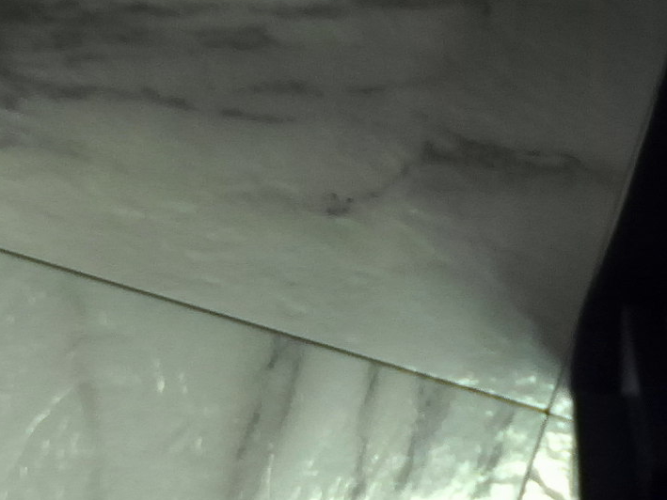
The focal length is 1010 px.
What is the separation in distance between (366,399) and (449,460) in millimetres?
18

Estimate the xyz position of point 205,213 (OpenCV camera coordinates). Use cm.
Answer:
(-1.8, -0.5, 15.8)

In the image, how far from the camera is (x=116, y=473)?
0.517 feet

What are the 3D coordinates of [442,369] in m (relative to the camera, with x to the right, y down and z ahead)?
(0.018, 0.019, 0.165)

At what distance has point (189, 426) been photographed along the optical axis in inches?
6.27

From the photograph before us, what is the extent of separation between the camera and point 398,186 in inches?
6.40

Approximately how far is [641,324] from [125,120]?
0.258ft

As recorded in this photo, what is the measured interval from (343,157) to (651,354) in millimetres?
61

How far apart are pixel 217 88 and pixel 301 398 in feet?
0.157

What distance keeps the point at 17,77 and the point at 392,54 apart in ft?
0.172

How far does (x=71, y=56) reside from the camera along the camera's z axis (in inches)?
6.07

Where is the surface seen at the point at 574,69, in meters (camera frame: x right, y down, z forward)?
(0.039, -0.030, 0.166)

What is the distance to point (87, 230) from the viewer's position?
0.510 ft

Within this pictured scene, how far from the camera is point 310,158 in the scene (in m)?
0.160

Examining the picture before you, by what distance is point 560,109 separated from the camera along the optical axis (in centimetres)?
16.6

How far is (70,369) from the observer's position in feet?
0.512

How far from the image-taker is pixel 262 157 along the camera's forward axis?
159 millimetres

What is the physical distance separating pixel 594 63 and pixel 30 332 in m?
0.096
